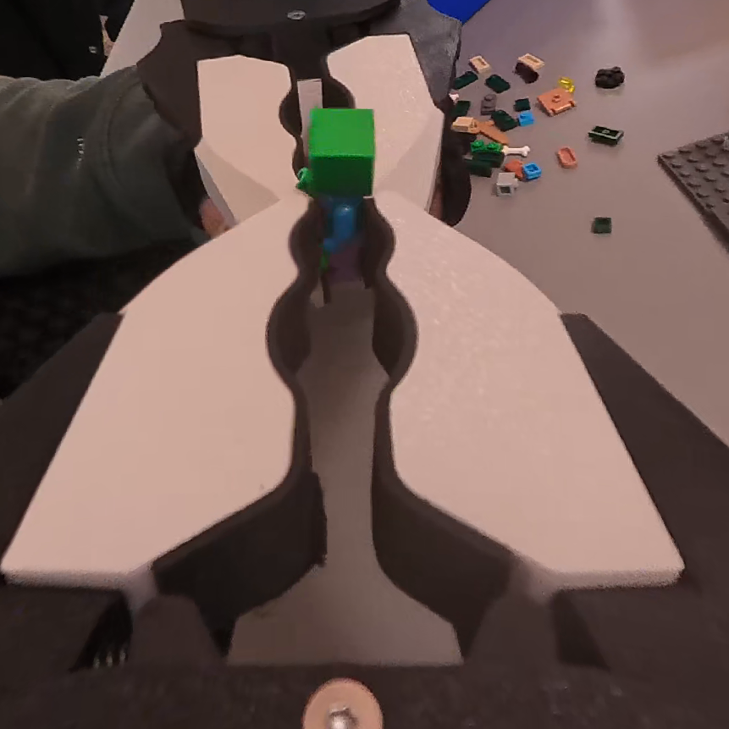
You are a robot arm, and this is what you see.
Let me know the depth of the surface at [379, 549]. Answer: 8.4 centimeters.
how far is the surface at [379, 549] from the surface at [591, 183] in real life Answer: 29.7 centimeters.
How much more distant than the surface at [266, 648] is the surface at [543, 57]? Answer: 15.9 centimeters.
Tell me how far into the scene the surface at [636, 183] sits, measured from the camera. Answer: 32.7 centimeters.
